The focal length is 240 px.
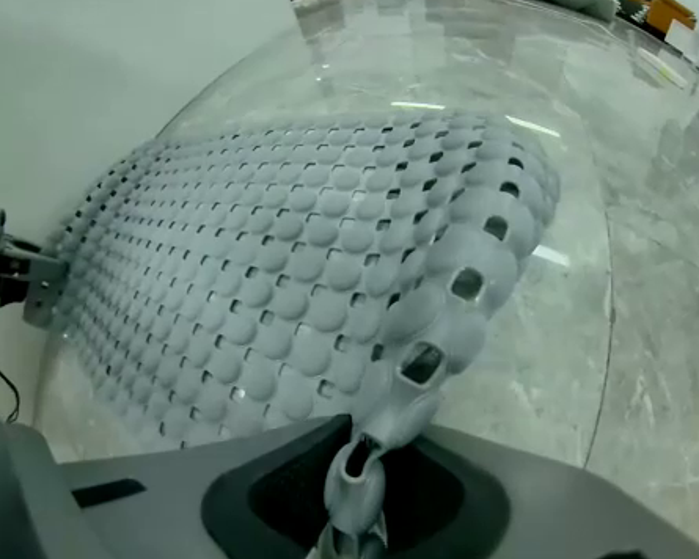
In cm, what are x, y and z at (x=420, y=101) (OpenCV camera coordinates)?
(7.3, -19.4, 21.8)

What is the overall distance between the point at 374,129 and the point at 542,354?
20.8 cm

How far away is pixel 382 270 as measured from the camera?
13.6cm

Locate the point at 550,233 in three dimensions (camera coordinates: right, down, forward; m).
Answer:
(0.134, -0.034, 0.128)

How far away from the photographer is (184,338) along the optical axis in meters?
0.149

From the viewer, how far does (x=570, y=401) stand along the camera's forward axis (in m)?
0.089

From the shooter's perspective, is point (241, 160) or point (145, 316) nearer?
point (145, 316)

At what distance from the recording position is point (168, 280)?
169mm

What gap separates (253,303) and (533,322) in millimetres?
170

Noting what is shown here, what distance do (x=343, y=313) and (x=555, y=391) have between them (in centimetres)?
12.8

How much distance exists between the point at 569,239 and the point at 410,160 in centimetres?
12.3

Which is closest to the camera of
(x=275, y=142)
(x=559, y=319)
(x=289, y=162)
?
(x=559, y=319)

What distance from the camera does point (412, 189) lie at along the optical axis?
147mm

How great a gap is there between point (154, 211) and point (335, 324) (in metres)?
0.266

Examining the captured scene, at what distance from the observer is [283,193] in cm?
17.4

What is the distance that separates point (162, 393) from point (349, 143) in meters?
0.242

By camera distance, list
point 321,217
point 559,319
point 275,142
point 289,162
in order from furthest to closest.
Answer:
point 275,142, point 289,162, point 321,217, point 559,319

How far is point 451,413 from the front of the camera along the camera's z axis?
0.108 metres

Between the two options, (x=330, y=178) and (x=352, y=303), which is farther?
(x=330, y=178)

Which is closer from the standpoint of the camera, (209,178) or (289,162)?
(289,162)

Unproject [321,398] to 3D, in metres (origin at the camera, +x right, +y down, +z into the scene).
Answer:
(-0.016, 0.065, 0.120)

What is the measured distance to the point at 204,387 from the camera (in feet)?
0.442

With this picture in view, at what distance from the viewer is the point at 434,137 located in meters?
0.157
